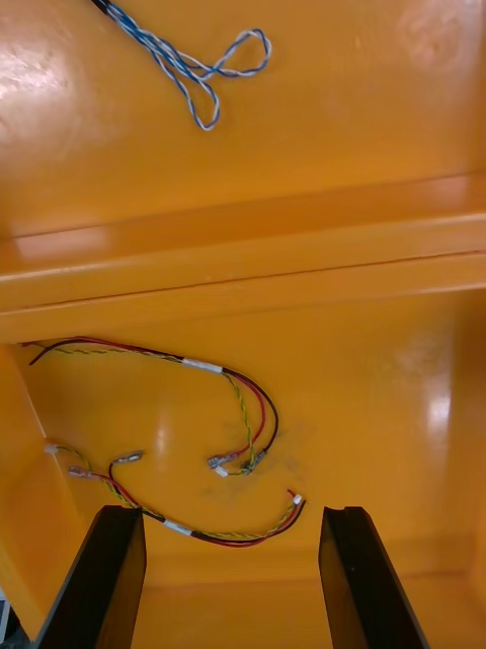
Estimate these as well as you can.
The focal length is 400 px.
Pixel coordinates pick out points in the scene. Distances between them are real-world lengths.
The estimated distance from point column 339, row 73 to point column 290, row 535 is 30.3 cm.
The estimated distance from point column 408, row 499 to point column 137, row 463 is 19.6 cm.
The estimated distance from point column 270, row 594 to point column 390, row 301 is 25.7 cm.
